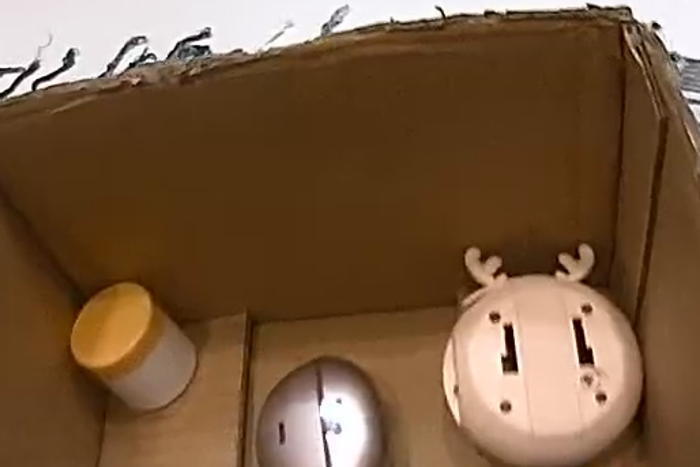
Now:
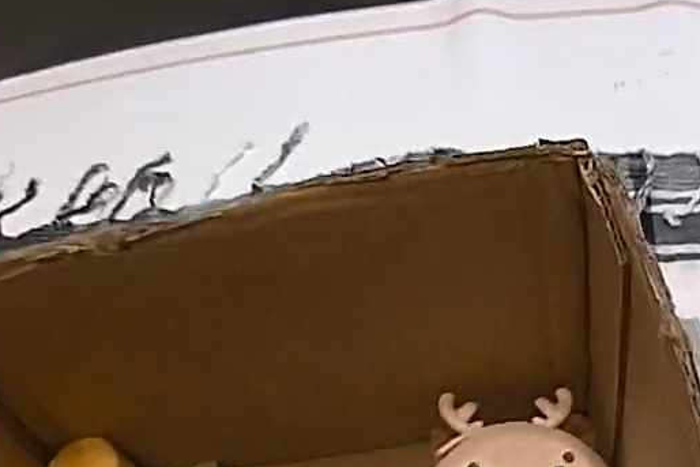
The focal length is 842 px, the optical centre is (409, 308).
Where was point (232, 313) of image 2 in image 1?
[279, 156]
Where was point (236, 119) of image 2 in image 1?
[277, 0]
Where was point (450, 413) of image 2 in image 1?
[475, 267]
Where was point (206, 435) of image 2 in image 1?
[239, 285]
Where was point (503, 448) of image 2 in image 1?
[524, 299]
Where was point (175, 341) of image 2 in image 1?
[220, 182]
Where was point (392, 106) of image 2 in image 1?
out of view
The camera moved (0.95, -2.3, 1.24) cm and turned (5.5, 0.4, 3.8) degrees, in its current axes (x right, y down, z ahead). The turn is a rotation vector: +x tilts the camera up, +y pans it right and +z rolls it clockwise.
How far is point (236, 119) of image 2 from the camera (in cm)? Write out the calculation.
Match in image 1: (277, 0)
Lens distortion: too large to triangulate
Depth by eye ≈ 51.3 cm
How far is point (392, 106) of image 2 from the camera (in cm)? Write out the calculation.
Match in image 1: out of view, so can't triangulate
Depth by eye ≈ 49.1 cm
